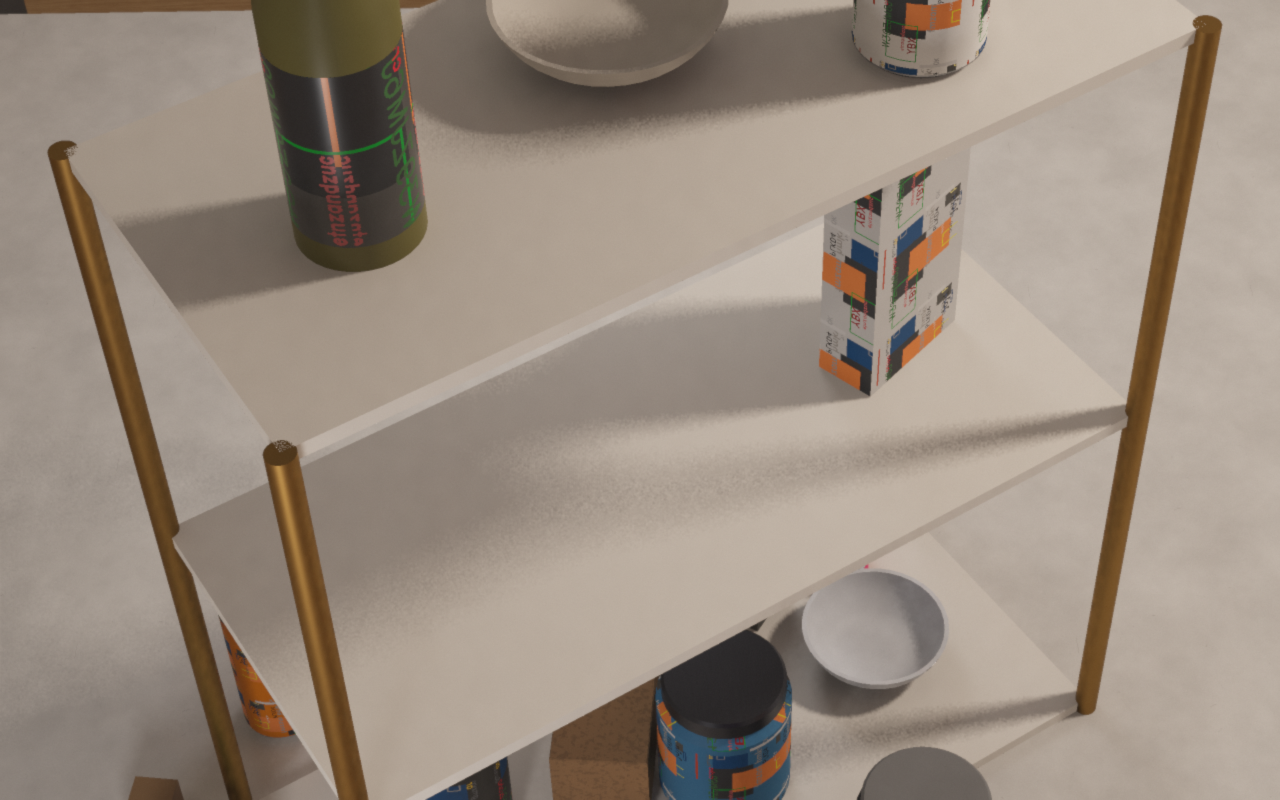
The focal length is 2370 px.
**How much farther into the scene does the bowl seen at (875, 628) lie than the box seen at (892, 273)? Don't use digits.**
Twenty-nine centimetres.

**How far back from the lens is the jar seen at (726, 723)? Don't use digits.**
One hundred forty-four centimetres.

**How far from the bowl seen at (875, 628) is the box seen at (892, 273)? Don't use digits.**
Thirty-seven centimetres.

**Quick one: pixel (893, 764) nearer the lens than pixel (322, 658)?**
No.

**Depth reading at pixel (1026, 719)? Don't use digits.**
One hundred fifty-seven centimetres.

